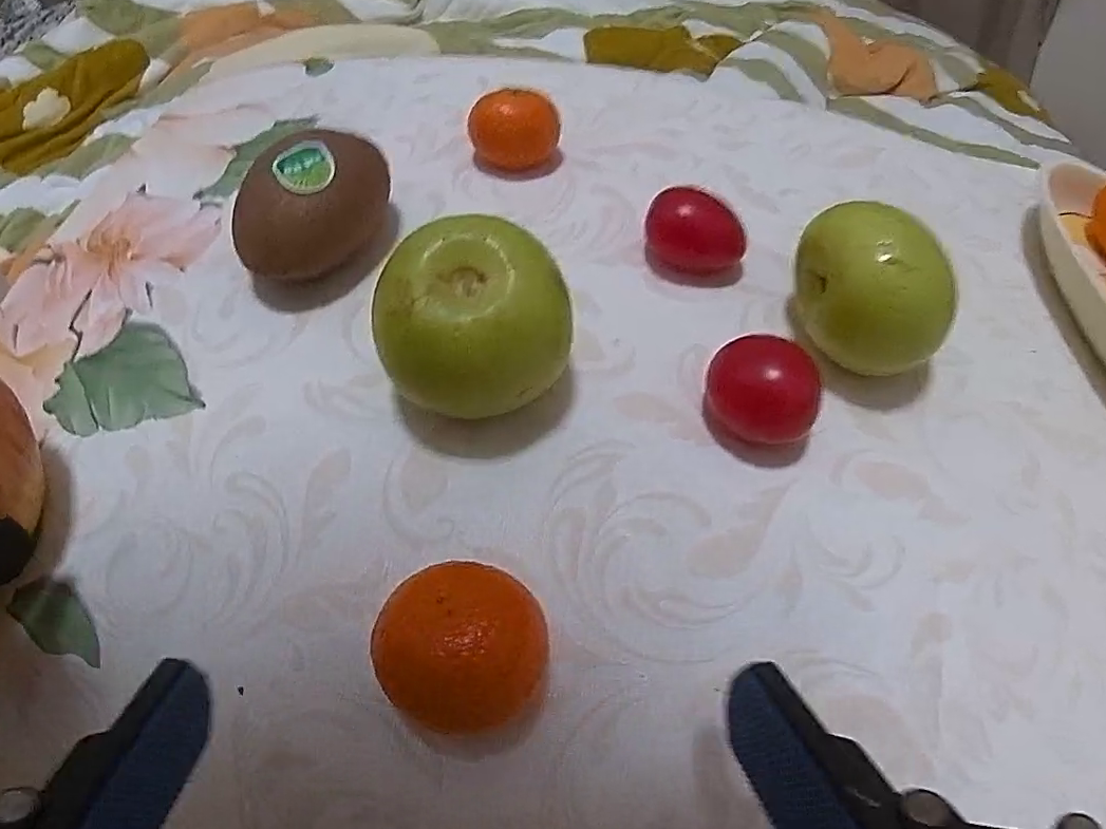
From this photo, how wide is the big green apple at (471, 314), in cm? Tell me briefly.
The big green apple at (471, 314) is approximately 4.9 cm in width.
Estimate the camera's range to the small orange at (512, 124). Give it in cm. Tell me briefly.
Measured from the camera, the small orange at (512, 124) is 21.5 cm away.
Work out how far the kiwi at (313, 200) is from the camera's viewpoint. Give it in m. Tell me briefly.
The range from the camera to the kiwi at (313, 200) is 0.184 m.
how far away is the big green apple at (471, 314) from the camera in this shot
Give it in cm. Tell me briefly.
The distance from the camera to the big green apple at (471, 314) is 14.6 cm.
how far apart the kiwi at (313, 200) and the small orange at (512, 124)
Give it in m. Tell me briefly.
The distance separating the kiwi at (313, 200) and the small orange at (512, 124) is roughly 0.086 m.
